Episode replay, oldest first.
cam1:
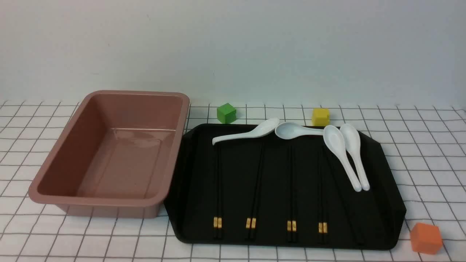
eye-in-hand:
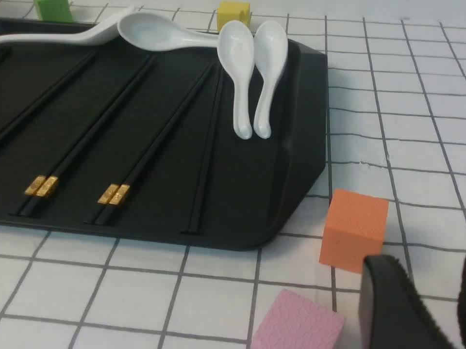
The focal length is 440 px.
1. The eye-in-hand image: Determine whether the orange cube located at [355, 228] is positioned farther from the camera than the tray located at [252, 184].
no
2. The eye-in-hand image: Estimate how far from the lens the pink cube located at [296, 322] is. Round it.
23 cm
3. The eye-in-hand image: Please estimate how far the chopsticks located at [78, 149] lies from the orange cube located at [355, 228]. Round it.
25 cm
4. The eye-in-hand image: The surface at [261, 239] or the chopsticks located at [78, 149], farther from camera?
the chopsticks located at [78, 149]
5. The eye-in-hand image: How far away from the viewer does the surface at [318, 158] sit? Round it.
34 cm
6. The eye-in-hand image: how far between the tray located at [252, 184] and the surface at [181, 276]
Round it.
10 cm
